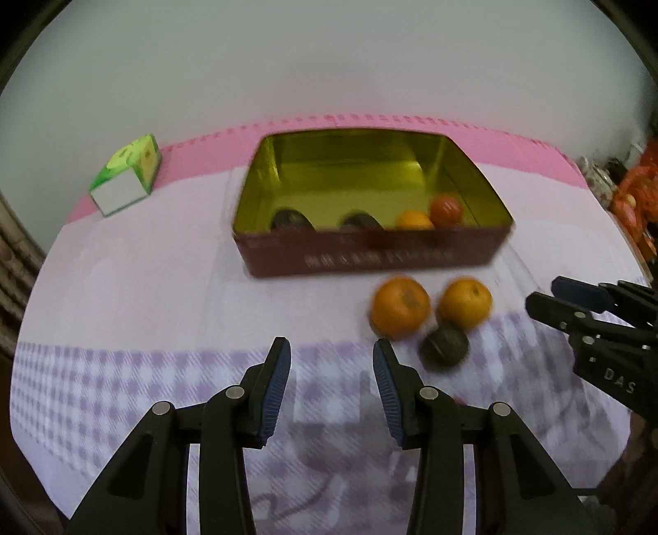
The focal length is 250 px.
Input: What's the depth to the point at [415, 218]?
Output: About 7.9 in.
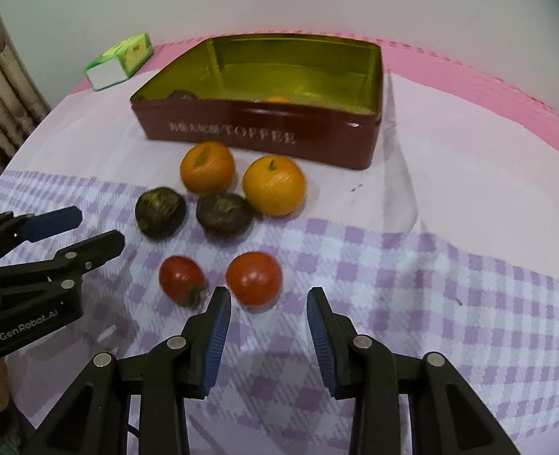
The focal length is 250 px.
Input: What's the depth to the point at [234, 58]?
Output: About 11.9 in.
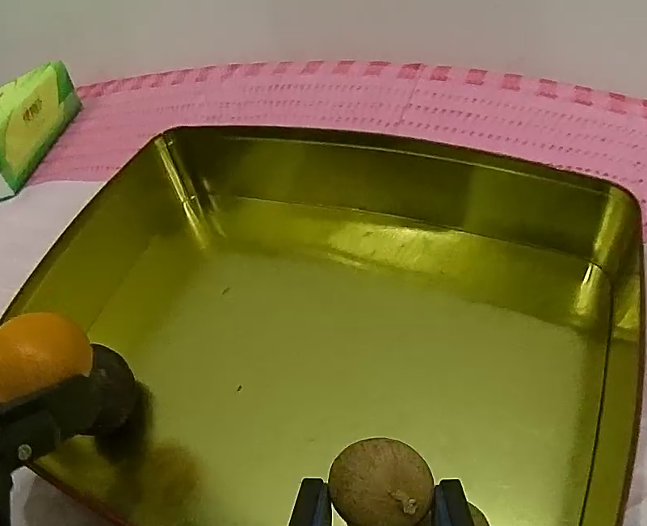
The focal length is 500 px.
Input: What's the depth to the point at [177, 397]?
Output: About 7.9 in.
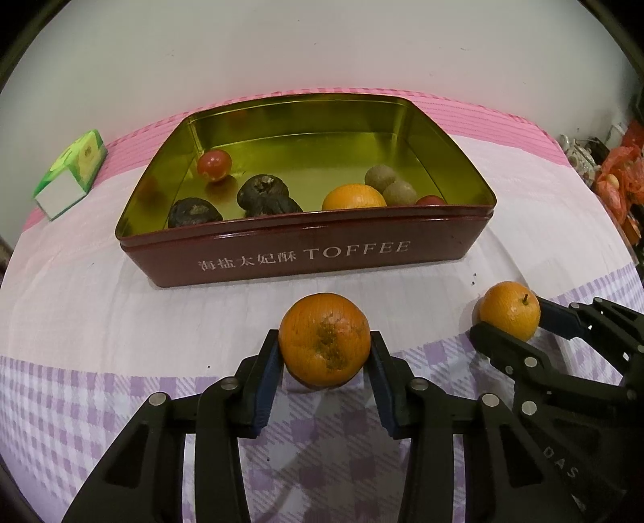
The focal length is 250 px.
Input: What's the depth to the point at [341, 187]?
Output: About 5.8 in.
